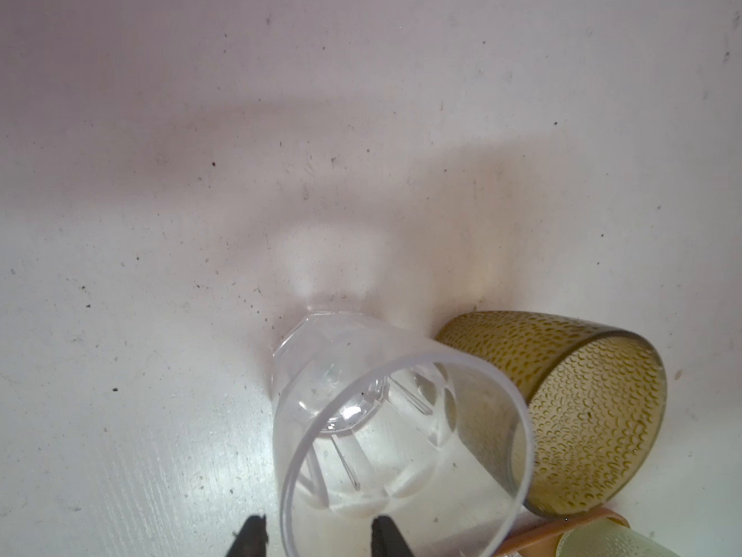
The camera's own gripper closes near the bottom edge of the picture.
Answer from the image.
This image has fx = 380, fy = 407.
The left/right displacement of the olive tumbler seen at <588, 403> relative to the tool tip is 13 cm to the right.
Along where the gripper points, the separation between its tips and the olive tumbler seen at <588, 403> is 8 cm.
